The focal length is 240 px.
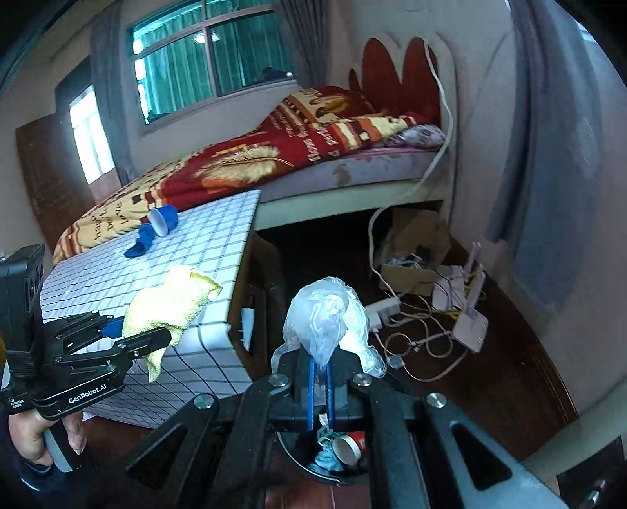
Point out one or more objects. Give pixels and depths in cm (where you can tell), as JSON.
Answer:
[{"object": "red cup", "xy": [351, 446], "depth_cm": 36.1}, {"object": "crumpled clear plastic bag", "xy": [327, 325]}]

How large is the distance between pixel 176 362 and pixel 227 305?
11.7 cm

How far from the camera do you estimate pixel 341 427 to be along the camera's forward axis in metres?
0.070

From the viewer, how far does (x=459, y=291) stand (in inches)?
29.65

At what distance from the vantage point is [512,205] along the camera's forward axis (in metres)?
0.408

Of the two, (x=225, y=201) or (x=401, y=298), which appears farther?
(x=401, y=298)

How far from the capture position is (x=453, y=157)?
0.739 m

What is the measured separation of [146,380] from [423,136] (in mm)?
996

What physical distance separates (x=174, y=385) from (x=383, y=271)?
27.86 inches

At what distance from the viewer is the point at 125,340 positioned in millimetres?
137

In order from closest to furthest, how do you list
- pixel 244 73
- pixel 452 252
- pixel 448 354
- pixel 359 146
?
1. pixel 448 354
2. pixel 359 146
3. pixel 452 252
4. pixel 244 73

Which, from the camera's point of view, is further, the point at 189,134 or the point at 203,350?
the point at 189,134

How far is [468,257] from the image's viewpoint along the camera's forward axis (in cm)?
83.5

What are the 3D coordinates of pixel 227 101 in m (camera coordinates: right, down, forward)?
(-0.780, -1.479, 1.630)

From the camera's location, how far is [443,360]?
60.5 cm

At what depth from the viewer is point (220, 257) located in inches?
15.32

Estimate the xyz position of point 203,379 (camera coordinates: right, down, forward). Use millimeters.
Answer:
(-172, 169, 313)

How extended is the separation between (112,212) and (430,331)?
1230 mm
